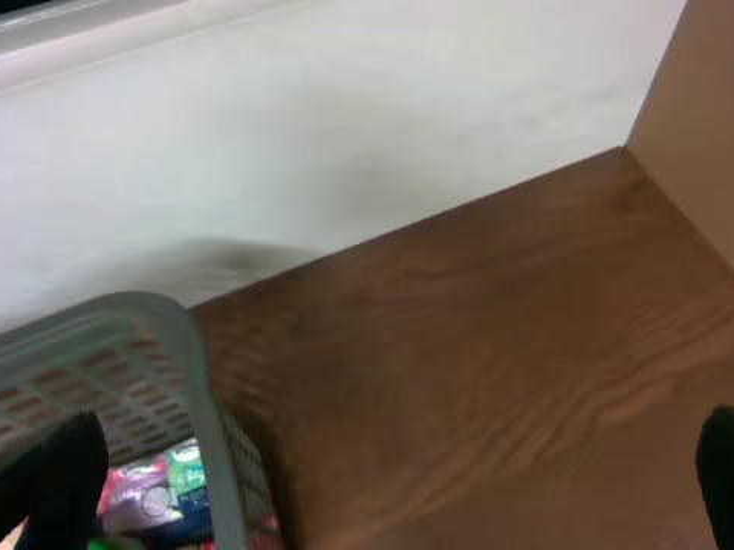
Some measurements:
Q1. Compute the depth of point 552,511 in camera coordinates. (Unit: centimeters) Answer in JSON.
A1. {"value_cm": 50}

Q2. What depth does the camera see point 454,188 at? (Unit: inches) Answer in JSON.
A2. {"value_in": 27}

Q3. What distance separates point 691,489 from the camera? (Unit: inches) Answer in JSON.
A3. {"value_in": 19}

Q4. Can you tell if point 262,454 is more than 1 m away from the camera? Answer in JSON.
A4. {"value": false}

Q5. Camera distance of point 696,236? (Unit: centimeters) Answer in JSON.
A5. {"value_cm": 63}

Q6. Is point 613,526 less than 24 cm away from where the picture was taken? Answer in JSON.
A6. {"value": false}

